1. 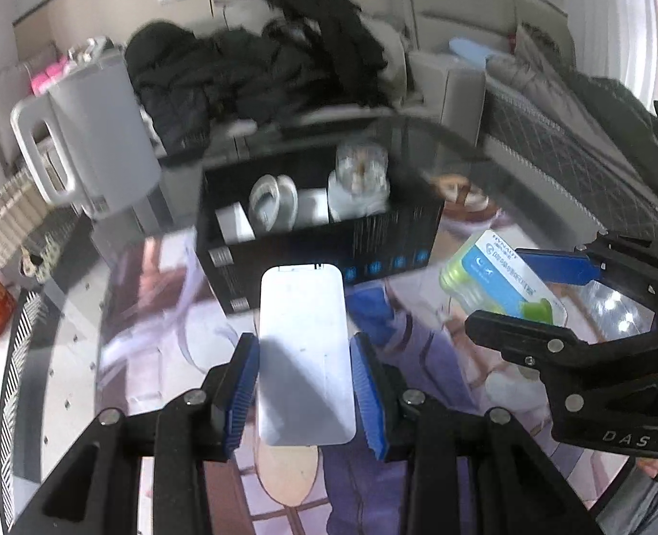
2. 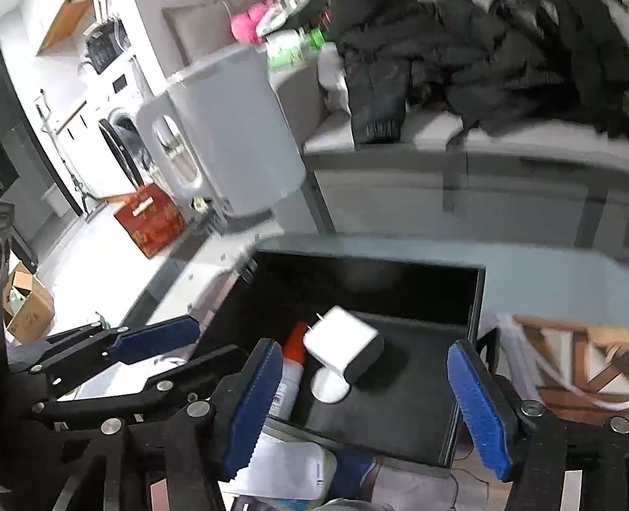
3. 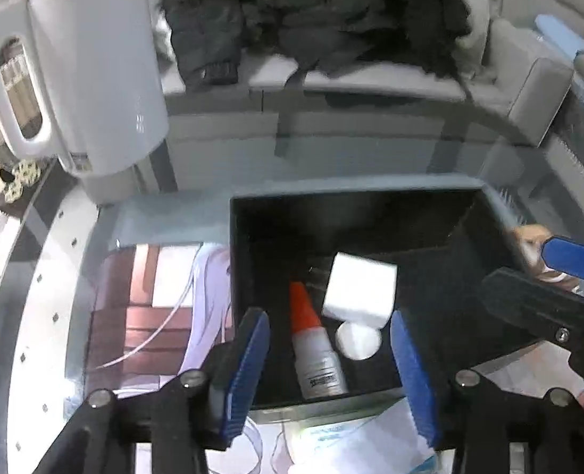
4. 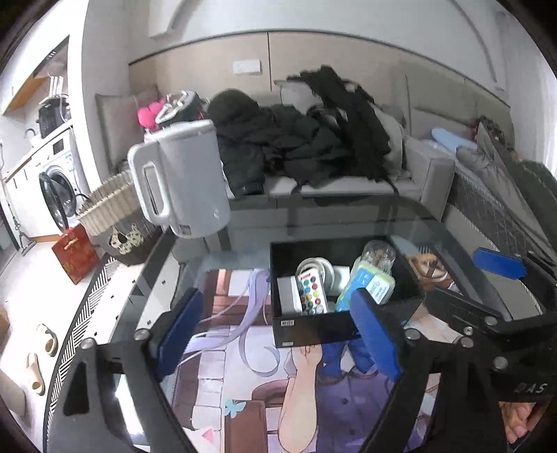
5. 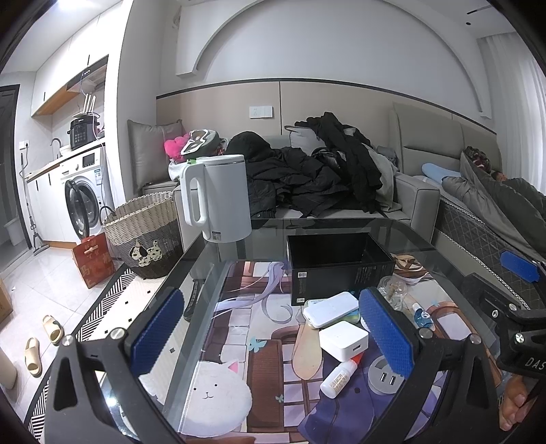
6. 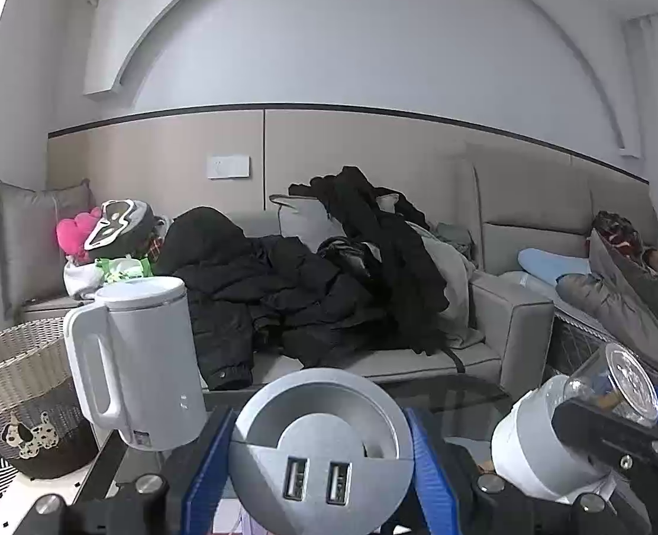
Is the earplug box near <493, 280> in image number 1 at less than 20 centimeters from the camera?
yes
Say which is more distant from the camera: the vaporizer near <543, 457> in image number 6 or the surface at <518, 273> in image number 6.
the surface at <518, 273> in image number 6
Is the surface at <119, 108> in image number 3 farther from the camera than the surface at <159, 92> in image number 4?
no
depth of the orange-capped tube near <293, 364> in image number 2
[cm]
about 23.5 centimeters
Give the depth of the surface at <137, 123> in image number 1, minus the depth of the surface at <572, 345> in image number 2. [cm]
15.0 centimeters
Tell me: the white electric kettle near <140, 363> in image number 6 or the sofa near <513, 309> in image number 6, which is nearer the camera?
the white electric kettle
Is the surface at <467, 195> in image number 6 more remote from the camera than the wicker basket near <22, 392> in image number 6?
yes
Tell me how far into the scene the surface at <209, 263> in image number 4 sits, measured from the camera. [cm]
about 36.5 centimeters
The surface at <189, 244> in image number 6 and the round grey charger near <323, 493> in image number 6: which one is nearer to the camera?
the round grey charger near <323, 493> in image number 6
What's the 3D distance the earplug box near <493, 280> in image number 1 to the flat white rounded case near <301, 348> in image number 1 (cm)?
about 9.6 centimeters
